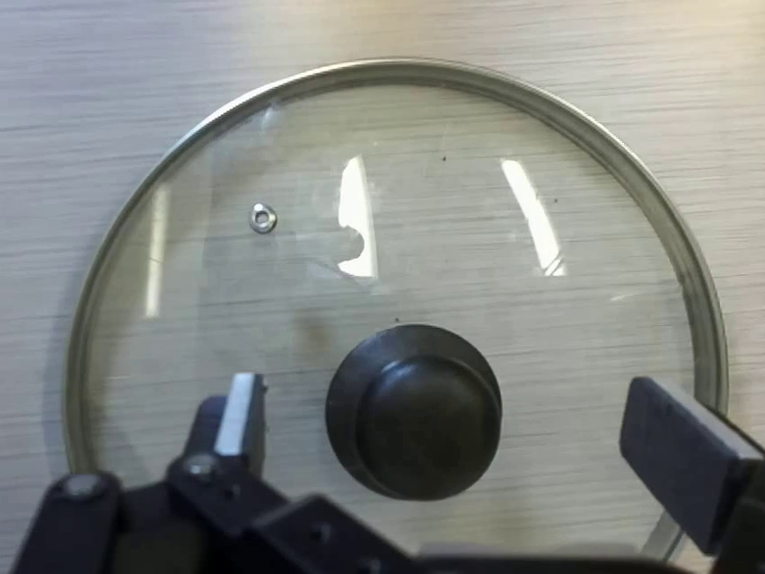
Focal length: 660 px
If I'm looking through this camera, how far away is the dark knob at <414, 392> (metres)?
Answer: about 0.216 metres
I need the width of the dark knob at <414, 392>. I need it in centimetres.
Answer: about 6.0 centimetres
